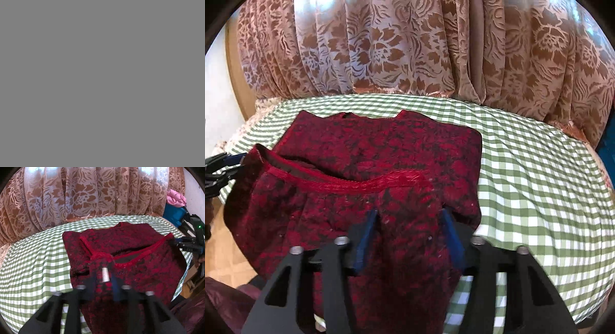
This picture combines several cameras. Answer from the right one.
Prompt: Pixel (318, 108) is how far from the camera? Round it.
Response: Around 45cm

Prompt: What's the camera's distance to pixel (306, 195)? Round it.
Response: Around 17cm

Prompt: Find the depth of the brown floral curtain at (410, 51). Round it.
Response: Around 39cm

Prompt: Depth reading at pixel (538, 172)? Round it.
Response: Around 25cm

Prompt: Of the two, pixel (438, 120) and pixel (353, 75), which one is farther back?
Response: Pixel (353, 75)

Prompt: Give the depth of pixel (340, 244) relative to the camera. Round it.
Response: Around 7cm

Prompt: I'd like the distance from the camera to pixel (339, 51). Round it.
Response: Around 38cm

